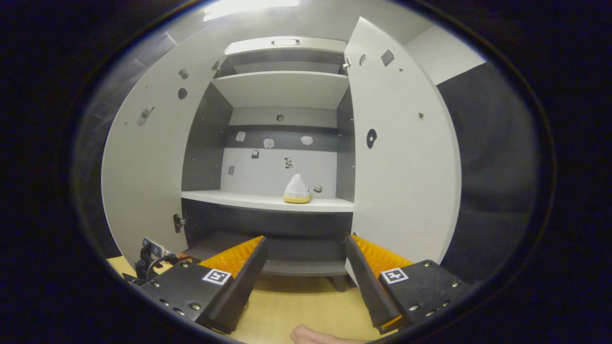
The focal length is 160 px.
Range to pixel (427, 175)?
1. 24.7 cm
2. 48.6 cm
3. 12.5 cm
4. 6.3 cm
3.
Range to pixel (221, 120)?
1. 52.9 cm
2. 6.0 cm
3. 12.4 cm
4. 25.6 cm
1.
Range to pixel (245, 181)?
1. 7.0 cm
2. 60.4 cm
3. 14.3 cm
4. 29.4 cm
2.
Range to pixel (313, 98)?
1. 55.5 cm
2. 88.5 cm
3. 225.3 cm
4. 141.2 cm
1.
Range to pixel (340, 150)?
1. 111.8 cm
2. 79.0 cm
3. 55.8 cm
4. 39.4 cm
3.
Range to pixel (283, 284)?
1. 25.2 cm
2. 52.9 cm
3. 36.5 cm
3.
